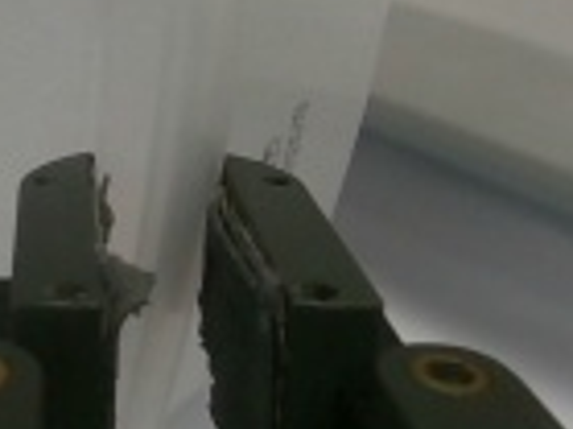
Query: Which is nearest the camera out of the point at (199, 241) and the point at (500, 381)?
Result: the point at (500, 381)
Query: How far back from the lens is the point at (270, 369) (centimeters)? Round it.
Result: 8 cm
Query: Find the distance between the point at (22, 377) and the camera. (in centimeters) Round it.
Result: 7 cm
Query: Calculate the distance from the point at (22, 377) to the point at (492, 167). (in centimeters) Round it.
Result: 18 cm
